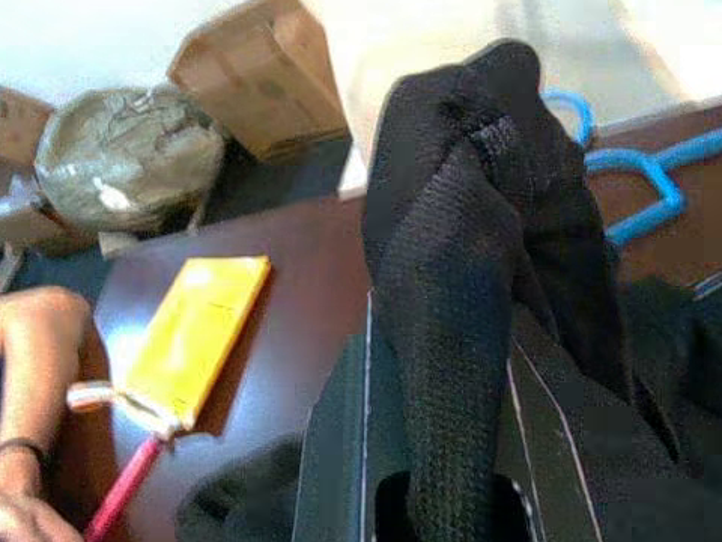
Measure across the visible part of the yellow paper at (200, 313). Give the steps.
Real span ≈ 13.8 cm
Endpoints: (153, 410), (228, 259)
Span in pixels = sqrt((228 - 153)^2 + (410 - 259)^2) = 169 px
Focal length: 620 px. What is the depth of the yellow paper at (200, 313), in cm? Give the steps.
Depth = focal length * real span / span in pixels = 620 * 13.8 / 169 = 50.6 cm
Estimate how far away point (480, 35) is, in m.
0.55
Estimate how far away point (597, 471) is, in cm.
6.2
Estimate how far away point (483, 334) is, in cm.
6.9
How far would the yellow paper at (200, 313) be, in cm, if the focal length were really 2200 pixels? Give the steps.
Depth = focal length * real span / span in pixels = 2200 * 13.8 / 169 = 179.6 cm
